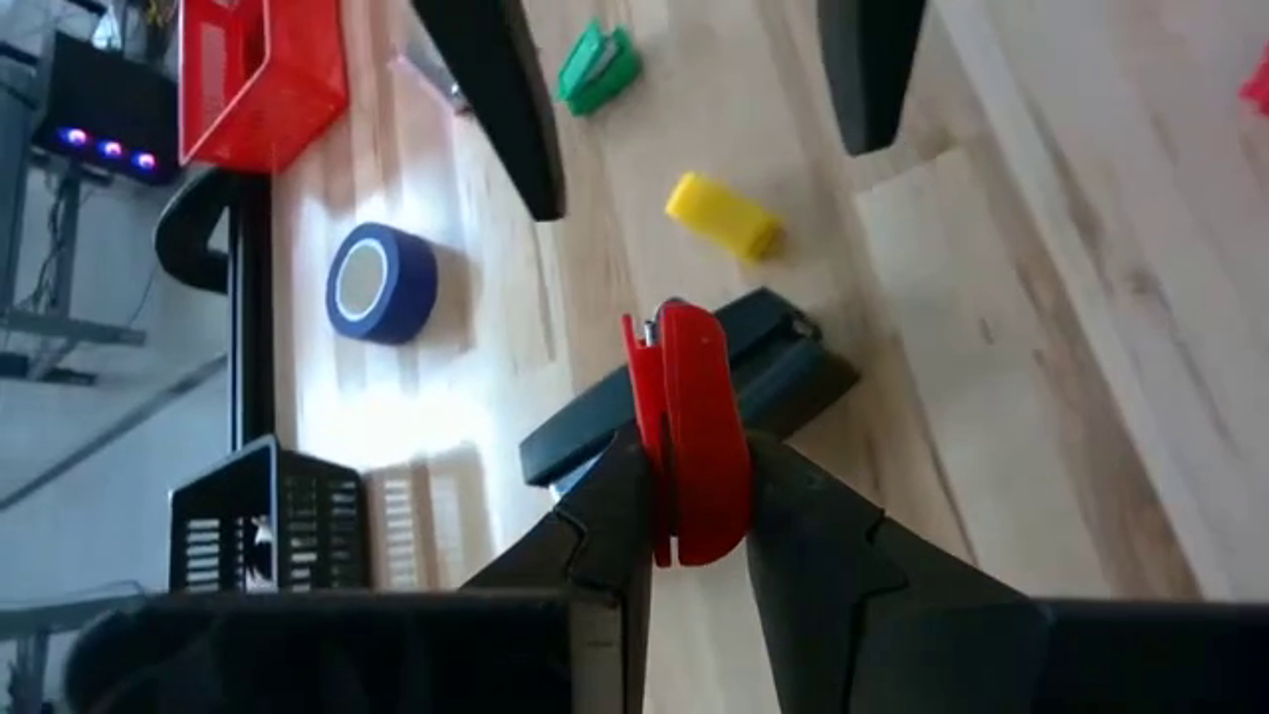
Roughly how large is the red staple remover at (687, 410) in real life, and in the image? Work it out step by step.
True size ≈ 3.8 cm
Edges: (673, 301), (709, 563)
Apparent size = √((709 - 673)² + (563 - 301)²) = 264 px
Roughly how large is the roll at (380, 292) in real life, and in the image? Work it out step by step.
True size ≈ 5.7 cm
Edges: (364, 340), (401, 231)
Apparent size = √((401 - 364)² + (340 - 231)²) = 115 px
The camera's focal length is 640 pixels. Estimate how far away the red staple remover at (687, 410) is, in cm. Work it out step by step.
Depth = focal length · true size / apparent size = 640 · 3.8 / 264 = 9.2 cm
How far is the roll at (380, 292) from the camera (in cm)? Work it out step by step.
Depth = focal length · true size / apparent size = 640 · 5.7 / 115 = 31.7 cm
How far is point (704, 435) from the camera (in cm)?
9.1
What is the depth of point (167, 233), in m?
0.440
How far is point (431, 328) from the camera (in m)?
0.328
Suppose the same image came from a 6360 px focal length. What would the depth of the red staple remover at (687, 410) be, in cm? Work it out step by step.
Depth = focal length · true size / apparent size = 6360 · 3.8 / 264 = 91.5 cm
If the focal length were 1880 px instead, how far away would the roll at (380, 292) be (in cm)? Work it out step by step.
Depth = focal length · true size / apparent size = 1880 · 5.7 / 115 = 93.2 cm
